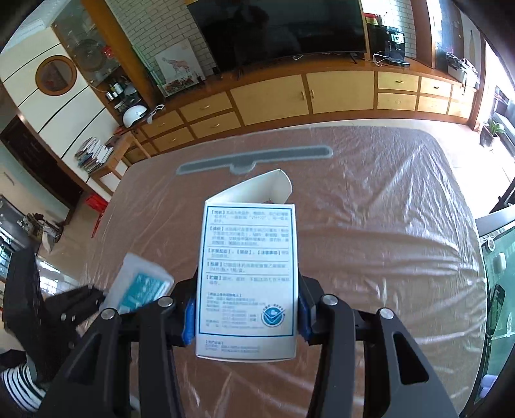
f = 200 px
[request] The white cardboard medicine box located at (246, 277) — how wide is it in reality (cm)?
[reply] 4.7cm
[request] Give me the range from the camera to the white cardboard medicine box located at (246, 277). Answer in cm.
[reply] 8.9cm
